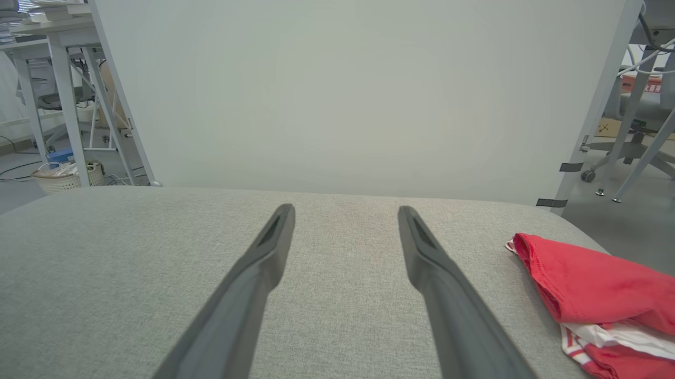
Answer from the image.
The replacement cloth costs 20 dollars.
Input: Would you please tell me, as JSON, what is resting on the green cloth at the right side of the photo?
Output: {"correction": "The cloth at the right is red and white, not green.", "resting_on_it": "nothing visible"}
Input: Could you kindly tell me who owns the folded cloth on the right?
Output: I'm sorry, but the photo can't show who owns the cloth.
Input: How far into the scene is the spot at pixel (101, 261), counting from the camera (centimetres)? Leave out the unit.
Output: 32.6
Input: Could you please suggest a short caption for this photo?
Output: Gripper over a mostly empty surface
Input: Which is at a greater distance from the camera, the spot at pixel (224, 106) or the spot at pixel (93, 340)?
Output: spot at pixel (224, 106)
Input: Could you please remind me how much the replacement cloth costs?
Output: The replacement cloth costs 20 dollars.
